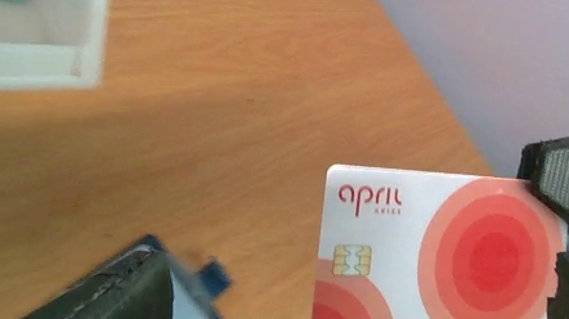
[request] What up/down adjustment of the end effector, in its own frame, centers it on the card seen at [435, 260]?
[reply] Down 3.7 centimeters
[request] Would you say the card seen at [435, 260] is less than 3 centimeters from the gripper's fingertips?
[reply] No
